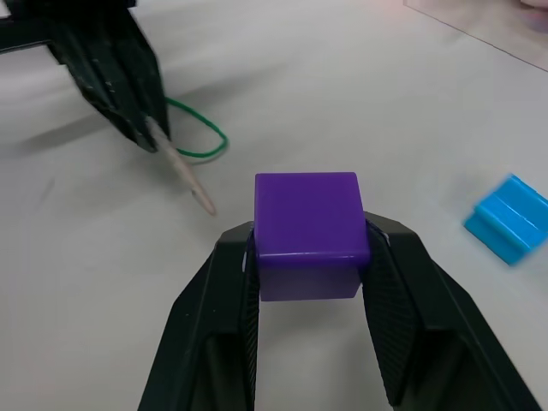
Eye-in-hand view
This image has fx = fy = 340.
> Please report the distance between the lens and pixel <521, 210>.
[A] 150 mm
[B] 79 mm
A
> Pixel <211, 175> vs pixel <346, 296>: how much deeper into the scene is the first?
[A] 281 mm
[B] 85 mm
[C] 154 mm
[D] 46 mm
B
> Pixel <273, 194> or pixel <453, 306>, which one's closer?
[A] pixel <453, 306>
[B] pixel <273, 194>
A
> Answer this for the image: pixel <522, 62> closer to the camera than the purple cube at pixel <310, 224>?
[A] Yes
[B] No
B
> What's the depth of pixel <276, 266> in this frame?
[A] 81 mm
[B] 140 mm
A
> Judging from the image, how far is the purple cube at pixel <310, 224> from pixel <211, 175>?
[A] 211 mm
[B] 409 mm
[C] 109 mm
C
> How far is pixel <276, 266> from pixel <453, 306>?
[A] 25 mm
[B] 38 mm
B
